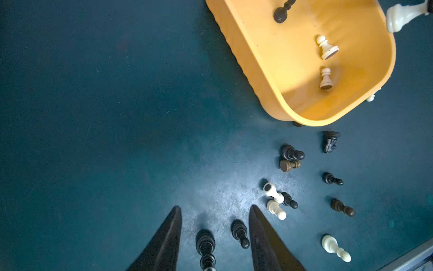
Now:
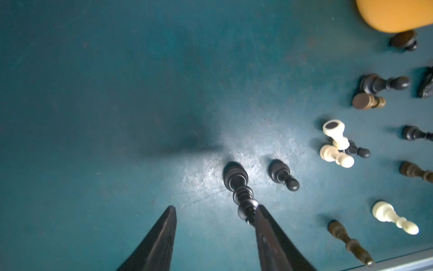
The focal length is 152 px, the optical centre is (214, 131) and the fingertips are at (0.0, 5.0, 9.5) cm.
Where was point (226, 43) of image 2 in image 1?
[182, 146]
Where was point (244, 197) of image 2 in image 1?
[208, 264]
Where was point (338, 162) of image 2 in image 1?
[276, 215]
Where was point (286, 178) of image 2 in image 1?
[241, 236]
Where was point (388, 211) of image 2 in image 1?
[331, 243]
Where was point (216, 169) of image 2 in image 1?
[189, 238]
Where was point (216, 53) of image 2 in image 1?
[177, 154]
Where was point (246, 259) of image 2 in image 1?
out of view
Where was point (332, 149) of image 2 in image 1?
[273, 204]
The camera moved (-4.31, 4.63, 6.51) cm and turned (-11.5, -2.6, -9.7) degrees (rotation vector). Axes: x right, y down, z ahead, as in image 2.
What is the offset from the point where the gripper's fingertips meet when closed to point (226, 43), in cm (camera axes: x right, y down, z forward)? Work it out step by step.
Match in image 1: (182, 146)
Lens distortion: small, but non-square pixels can throw off triangulation
Depth by eye ≈ 13.8 cm
Right of the camera ≈ 1.1 cm
Down from the camera ≈ -7.5 cm
Offset = (right, down, depth) - fingertips = (1.1, -7.5, 13.8) - (0.0, 5.0, 9.5) = (1.1, -12.5, 4.3) cm
If I closed now, would that point be between the fingertips? no
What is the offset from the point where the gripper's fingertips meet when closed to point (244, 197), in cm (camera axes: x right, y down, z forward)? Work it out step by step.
Match in image 1: (208, 264)
Lens distortion: small
With the camera's turn undone = (208, 264) rotated by (11.5, 2.6, 9.7) degrees = (198, 216)
Parallax in x = 198 - 244 = -46 px
Pixels from centre = 198 - 214 = -16 px
Depth = (focal length · move right - pixels from centre · move ahead) / parallax = (152 · (-4.31) - (-16) · 6.51) / (-46) = (-655.12 - (-104.16)) / (-46) = -550.96 / (-46) = 12.0 cm
Right of the camera ≈ 2.4 cm
Down from the camera ≈ 4.8 cm
Offset = (right, down, depth) - fingertips = (2.4, 4.8, 12.0) - (0.0, 5.0, 9.5) = (2.4, -0.2, 2.5) cm
If I closed now, would that point be between the fingertips? no
